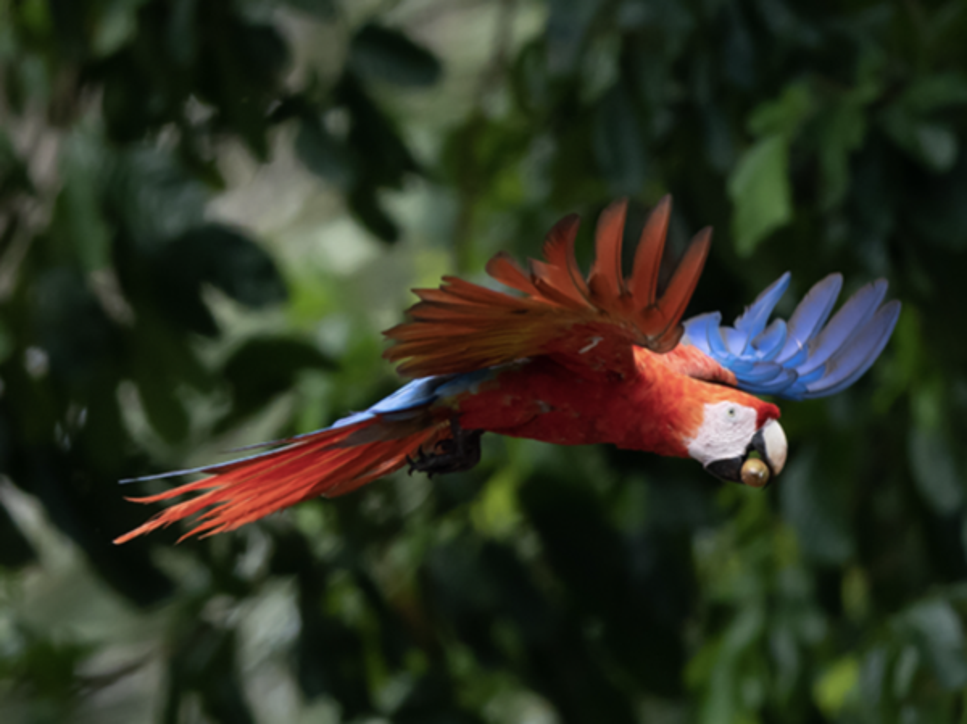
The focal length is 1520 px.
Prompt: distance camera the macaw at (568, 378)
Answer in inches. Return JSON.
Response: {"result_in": 70.9}

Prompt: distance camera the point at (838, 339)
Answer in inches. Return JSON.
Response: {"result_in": 77.6}

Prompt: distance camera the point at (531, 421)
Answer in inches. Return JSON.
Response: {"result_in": 71.8}

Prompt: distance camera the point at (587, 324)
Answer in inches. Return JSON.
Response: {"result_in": 66.7}

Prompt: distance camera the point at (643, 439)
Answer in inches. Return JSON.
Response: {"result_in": 70.3}

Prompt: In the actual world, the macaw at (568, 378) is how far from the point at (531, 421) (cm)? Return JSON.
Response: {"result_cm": 7.1}

